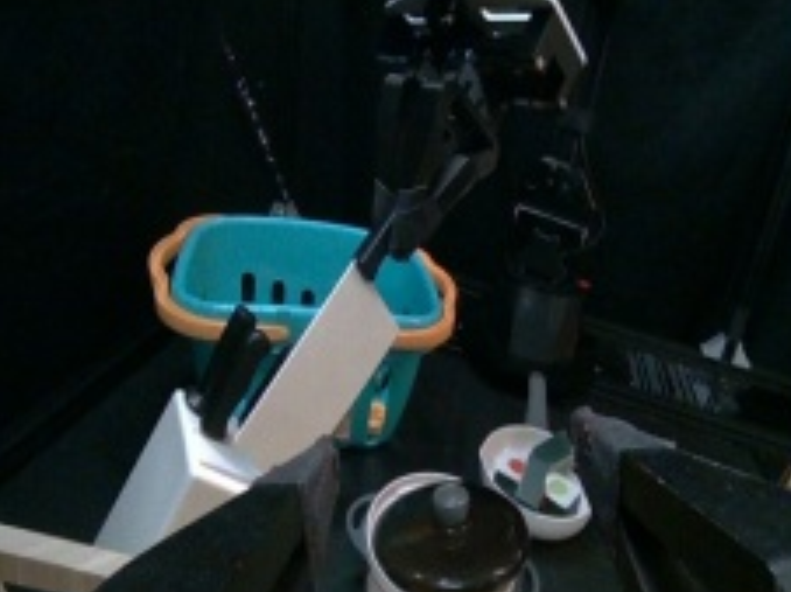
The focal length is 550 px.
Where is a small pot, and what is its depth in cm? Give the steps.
Position in the image: (449, 565)
Edges: (370, 589), (526, 548)
Size in pixels = √((526 − 370)² + (589 − 548)²) = 161 px
Physical size ≈ 9.8 cm
Depth = focal length × physical size ÷ size in pixels = 550 × 9.8 ÷ 161 = 33.5 cm
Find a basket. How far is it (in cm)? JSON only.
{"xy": [285, 271], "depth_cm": 51.9}
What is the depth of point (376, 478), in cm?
45.8
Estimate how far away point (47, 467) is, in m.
0.402
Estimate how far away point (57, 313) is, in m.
0.439
